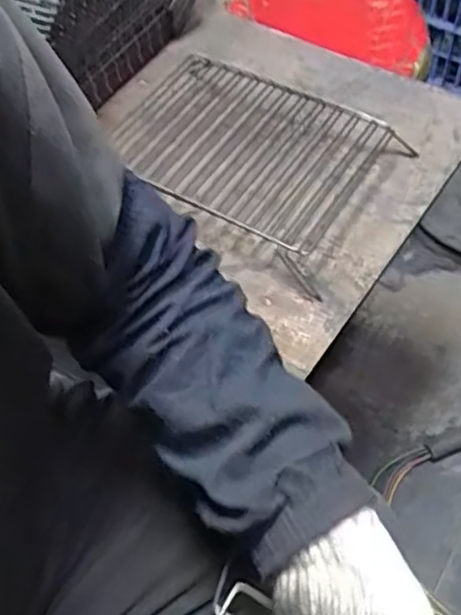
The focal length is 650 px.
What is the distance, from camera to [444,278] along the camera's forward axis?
1202 mm

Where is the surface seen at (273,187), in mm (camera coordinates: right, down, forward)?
(46, -124, 683)

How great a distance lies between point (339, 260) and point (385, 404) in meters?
0.526

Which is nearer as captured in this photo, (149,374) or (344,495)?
(344,495)

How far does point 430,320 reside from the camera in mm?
1152

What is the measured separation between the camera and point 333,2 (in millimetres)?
1125

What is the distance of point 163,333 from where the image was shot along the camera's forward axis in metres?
0.397

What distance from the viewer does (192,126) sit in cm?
74.6

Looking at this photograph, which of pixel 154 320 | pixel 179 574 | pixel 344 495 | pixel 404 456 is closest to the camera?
pixel 344 495

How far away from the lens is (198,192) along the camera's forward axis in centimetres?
67.0

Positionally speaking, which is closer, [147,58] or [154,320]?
[154,320]

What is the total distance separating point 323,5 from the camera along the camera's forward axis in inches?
45.76

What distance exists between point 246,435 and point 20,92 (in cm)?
21.0

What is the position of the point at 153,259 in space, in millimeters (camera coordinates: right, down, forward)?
(-47, -28, 401)

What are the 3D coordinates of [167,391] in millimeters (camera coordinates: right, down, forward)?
(-39, 52, 398)

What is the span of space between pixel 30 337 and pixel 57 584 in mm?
219

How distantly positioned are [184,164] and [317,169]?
141 mm

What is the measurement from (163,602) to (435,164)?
50.4cm

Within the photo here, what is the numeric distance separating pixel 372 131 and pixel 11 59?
469mm

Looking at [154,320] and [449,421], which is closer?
[154,320]

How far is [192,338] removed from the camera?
0.394m

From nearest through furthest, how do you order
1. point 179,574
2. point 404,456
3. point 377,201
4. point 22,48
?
point 22,48 < point 179,574 < point 377,201 < point 404,456

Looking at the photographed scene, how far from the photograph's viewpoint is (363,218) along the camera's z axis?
641 mm
